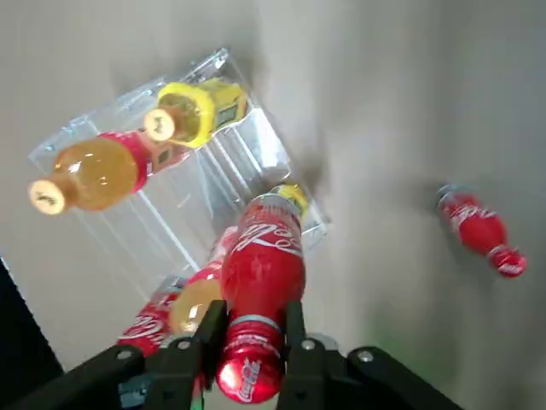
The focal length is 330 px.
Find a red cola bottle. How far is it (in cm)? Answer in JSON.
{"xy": [262, 277], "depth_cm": 16.0}
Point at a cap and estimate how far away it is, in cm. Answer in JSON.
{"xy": [54, 194], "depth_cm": 25.3}
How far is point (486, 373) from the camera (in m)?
0.618
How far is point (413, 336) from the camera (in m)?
0.611
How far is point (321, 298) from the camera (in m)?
0.611
